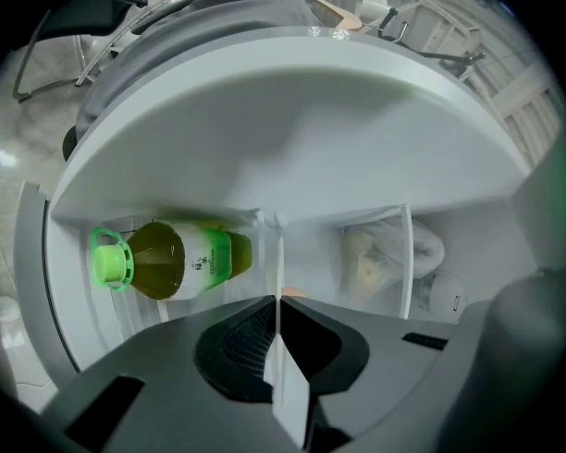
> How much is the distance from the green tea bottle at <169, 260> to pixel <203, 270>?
Looks like 37 millimetres.
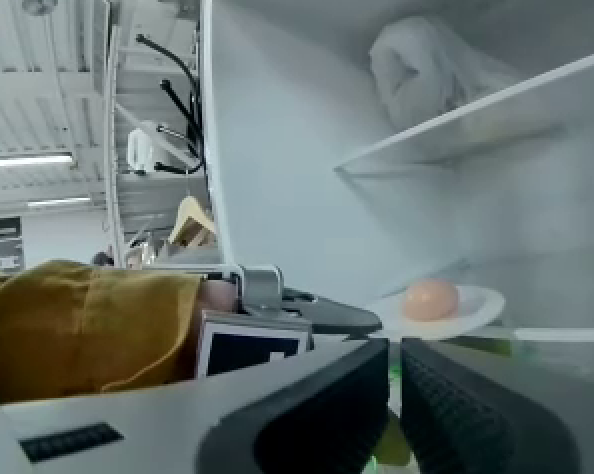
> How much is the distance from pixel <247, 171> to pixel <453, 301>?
Looks like 251 millimetres.
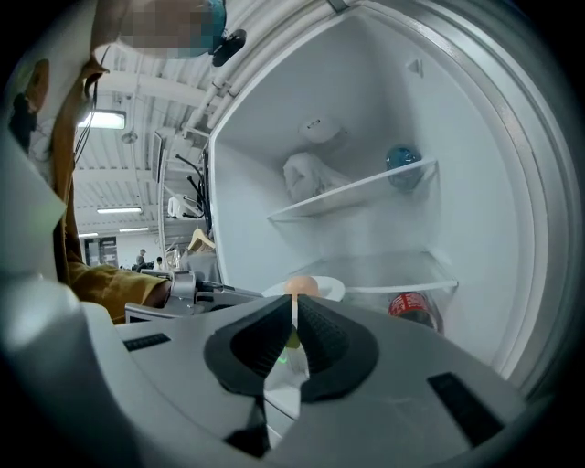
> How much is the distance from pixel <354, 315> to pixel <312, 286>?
Looks like 160 millimetres.
